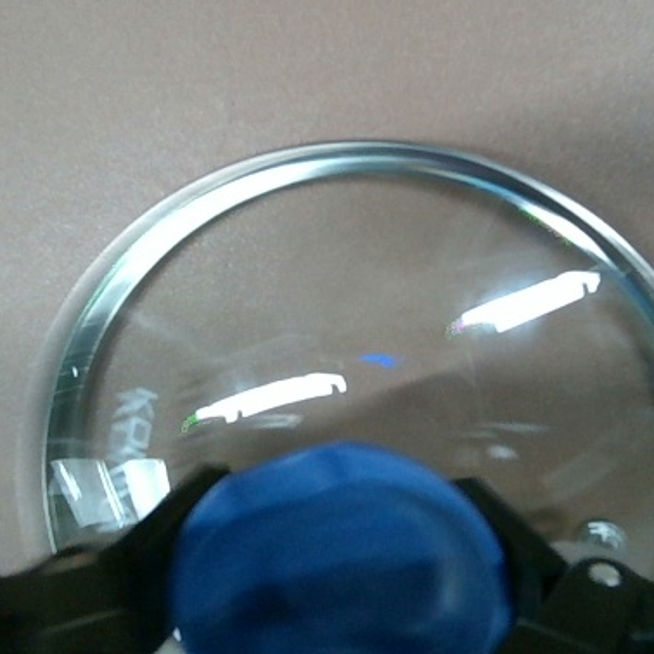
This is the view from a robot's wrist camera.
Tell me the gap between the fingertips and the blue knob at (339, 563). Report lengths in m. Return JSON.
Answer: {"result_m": 0.046}
